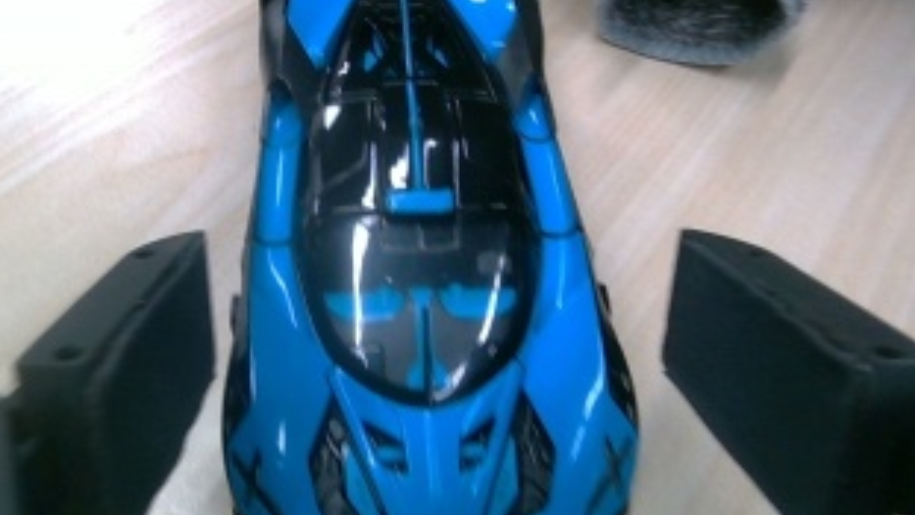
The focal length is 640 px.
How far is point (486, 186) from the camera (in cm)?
11.9
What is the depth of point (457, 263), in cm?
11.2
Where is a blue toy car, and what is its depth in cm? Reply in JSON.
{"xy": [431, 428], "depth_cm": 9.9}
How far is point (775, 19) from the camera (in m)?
0.167
